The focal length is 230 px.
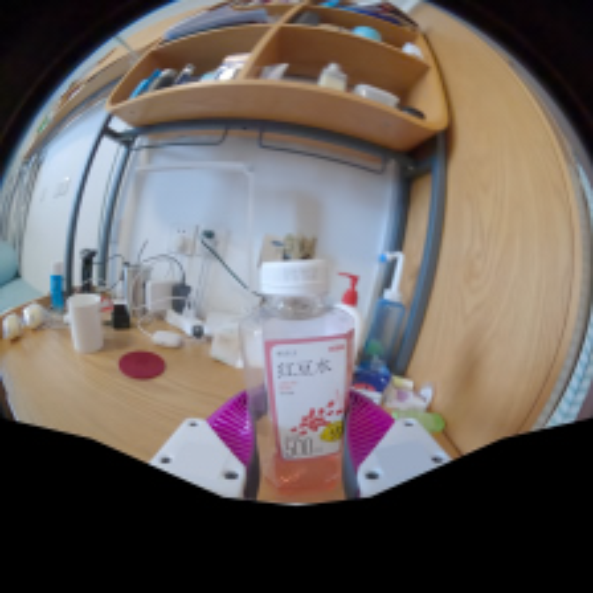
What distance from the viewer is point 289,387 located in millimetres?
102

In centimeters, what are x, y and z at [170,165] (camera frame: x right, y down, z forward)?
(-29.4, -30.2, 41.3)

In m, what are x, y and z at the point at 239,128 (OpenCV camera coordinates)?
(-0.129, -0.374, 0.405)

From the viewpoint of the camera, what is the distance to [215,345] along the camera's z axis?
37.6cm

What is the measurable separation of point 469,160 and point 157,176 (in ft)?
2.53

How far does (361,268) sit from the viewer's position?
599mm

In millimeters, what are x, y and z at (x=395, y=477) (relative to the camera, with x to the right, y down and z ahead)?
(35, 65, 56)

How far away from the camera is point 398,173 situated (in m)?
0.52

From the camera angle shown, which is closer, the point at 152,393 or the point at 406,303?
the point at 152,393

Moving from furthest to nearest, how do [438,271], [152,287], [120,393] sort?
1. [152,287]
2. [438,271]
3. [120,393]

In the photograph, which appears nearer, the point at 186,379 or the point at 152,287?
the point at 186,379

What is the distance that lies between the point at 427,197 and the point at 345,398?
0.50 metres

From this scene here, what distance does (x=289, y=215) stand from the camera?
565 mm

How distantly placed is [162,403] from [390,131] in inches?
23.77

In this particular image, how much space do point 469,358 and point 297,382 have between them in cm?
30.8

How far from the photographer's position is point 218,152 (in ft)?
1.70

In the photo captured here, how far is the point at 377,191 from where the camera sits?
56.1 centimetres

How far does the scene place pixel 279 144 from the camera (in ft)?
1.72

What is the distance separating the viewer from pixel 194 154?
1.688 ft

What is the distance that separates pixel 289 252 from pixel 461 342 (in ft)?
1.13

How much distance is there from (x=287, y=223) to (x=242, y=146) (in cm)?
25.7

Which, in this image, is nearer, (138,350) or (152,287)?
(138,350)

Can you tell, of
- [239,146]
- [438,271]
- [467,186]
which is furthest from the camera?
[239,146]
